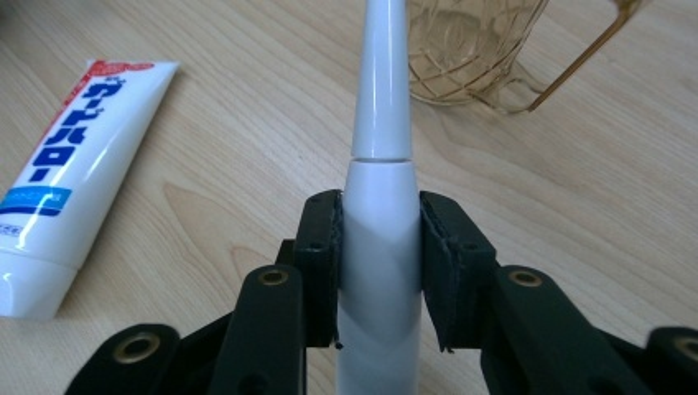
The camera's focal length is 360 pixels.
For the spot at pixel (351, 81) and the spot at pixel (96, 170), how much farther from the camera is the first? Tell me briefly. Around 3.1 centimetres, I think.
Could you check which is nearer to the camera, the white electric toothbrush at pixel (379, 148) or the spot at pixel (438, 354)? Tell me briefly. The white electric toothbrush at pixel (379, 148), it seems.
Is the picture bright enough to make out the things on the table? Yes, the light is soft and fairly even, and the objects are easy to make out.
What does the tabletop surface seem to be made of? It looks like wood or a wood-grain laminate.
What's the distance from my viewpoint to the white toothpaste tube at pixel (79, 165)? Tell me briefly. 17.3 centimetres from the camera.
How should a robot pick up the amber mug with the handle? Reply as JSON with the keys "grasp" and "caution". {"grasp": "hold it by the handle or gently around the body", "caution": "use light force, as it may be breakable"}
